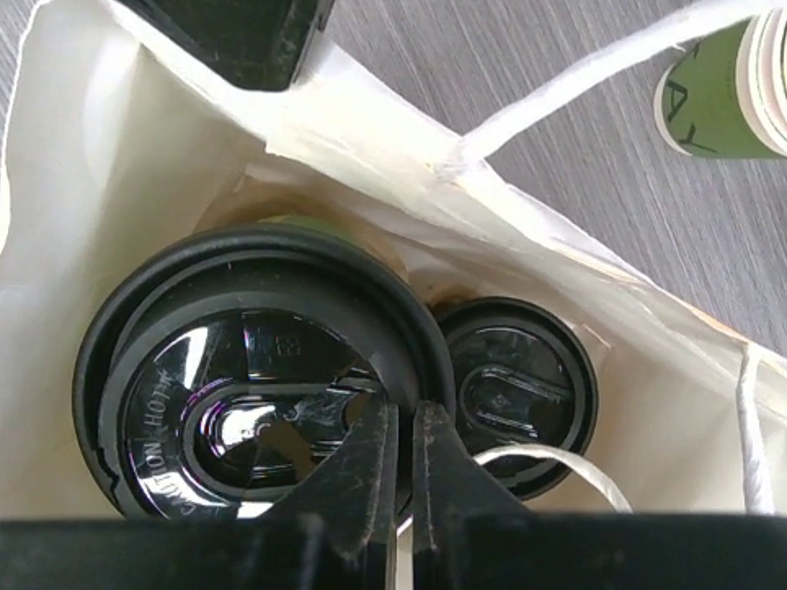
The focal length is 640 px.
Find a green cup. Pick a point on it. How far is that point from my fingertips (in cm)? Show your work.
Where the fingertips would meet: pixel (408, 411), depth ≈ 14.9 cm
Green cup: pixel (699, 115), depth ≈ 33.0 cm
Ahead = object depth − fingertip depth = 33.0 − 14.9 = 18.1 cm
Right of the fingertips ≈ 14.8 cm
Down from the fingertips ≈ -13.2 cm
Distance = √(ahead² + right² + down²) = √(18.1² + 14.8² + (-13.2)²) = 26.8 cm
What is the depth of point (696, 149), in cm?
36.1
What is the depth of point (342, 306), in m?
0.135
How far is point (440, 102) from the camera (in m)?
0.362
